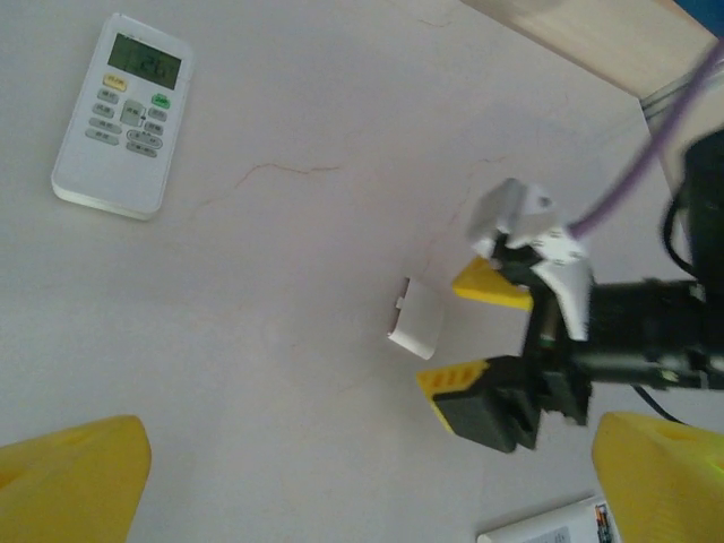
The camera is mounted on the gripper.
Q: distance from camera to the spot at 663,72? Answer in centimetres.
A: The distance between the lens and the spot at 663,72 is 74 centimetres.
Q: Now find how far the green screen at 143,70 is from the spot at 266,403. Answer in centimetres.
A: The green screen at 143,70 lies at a distance from the spot at 266,403 of about 22 centimetres.
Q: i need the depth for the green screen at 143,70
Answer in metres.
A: The green screen at 143,70 sits 0.28 metres from the camera.
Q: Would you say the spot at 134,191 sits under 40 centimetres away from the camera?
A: Yes
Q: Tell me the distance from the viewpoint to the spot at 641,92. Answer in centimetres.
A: The spot at 641,92 is at a depth of 78 centimetres.
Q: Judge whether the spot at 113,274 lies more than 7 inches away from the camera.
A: Yes
